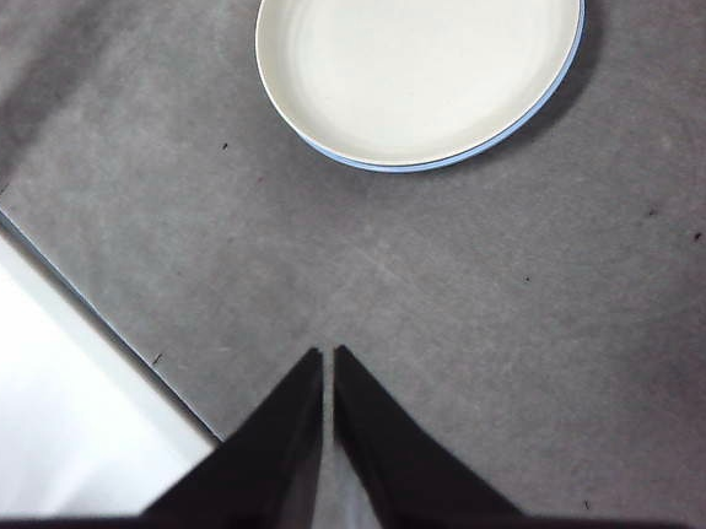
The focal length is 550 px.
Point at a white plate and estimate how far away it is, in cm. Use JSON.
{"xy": [407, 53], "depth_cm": 37.2}
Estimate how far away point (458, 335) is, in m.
0.314
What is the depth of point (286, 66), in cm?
39.1
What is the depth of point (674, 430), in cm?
26.9
